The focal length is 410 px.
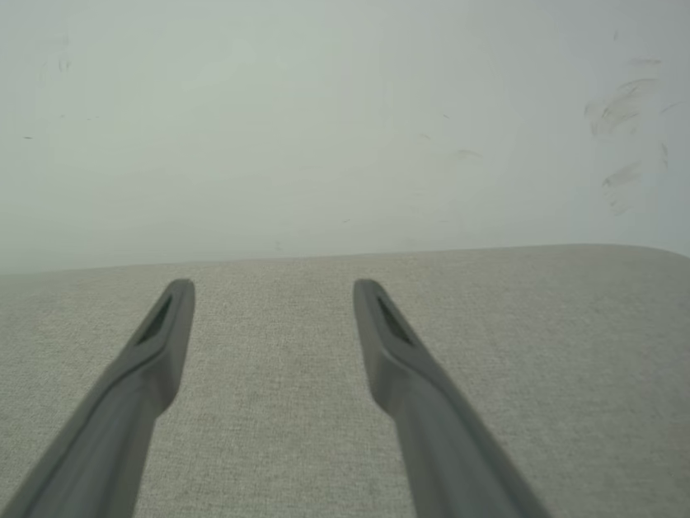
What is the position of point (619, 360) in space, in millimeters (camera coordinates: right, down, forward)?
(184, 69, 304)

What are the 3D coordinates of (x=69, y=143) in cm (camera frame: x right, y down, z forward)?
(-42.0, -18.1, 55.7)

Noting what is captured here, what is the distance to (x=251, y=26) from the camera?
50.7 cm

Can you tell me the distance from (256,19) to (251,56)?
0.043 meters

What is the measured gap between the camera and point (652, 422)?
0.845ft

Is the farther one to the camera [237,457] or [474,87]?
[474,87]

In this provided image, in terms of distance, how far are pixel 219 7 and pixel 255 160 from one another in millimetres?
197

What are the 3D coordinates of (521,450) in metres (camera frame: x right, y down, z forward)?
(0.096, 0.106, 0.239)

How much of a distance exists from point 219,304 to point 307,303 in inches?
3.31

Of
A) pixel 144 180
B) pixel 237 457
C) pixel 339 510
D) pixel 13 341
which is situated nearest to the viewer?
pixel 339 510

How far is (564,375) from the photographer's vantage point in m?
0.289

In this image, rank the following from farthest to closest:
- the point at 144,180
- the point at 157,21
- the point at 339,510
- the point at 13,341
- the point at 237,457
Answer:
the point at 144,180
the point at 157,21
the point at 13,341
the point at 237,457
the point at 339,510

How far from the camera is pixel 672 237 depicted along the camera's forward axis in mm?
653

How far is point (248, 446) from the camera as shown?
23.3cm

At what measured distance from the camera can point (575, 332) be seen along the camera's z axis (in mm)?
331

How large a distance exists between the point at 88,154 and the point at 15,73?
0.492 feet

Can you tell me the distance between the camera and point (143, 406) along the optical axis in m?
0.071

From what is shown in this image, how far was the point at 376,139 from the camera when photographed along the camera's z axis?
22.71 inches

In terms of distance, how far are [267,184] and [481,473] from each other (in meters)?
0.571

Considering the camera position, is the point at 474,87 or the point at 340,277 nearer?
the point at 340,277

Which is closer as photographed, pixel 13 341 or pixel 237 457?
pixel 237 457

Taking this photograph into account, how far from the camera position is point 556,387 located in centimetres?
28.1

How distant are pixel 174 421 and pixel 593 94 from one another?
60.9 centimetres
